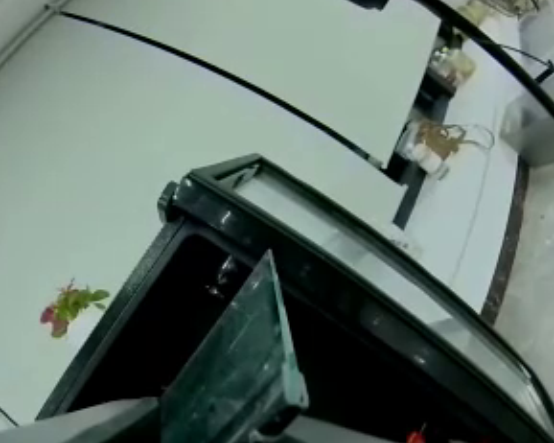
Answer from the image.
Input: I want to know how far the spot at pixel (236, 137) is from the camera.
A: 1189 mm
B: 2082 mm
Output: A
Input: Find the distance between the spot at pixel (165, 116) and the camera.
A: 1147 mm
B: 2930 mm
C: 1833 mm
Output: A
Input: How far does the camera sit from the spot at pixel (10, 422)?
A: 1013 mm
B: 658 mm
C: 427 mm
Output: B
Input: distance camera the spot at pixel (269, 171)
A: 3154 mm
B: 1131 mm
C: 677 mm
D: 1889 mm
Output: C
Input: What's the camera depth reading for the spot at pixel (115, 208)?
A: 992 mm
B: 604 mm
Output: A
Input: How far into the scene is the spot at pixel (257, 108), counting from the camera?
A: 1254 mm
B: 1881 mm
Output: A
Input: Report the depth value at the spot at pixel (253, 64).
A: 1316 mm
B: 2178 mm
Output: A
